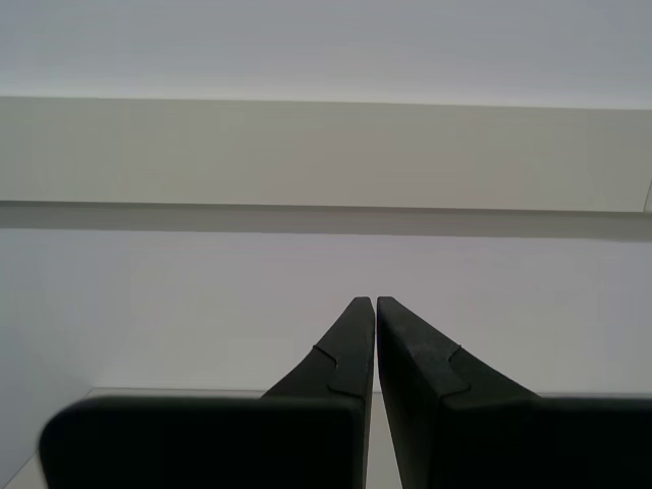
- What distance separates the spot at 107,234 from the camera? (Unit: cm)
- roughly 53.6 cm
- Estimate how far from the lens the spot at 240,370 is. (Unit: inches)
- roughly 23.6 in
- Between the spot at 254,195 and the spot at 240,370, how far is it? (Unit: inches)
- roughly 10.8 in
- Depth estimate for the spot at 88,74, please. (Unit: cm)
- roughly 47.7 cm
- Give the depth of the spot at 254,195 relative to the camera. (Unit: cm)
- roughly 49.4 cm
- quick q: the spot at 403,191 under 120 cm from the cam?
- yes
